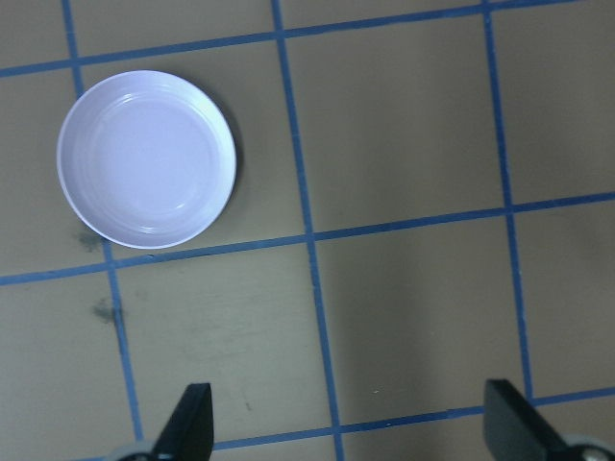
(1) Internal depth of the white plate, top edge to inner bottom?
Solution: about 0.8 inches
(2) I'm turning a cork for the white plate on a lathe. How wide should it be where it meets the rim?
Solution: about 7.4 inches
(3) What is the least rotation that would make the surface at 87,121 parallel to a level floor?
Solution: about 36°
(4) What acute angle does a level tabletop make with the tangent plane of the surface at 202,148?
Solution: about 4°
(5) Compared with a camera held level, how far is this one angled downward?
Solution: about 86°
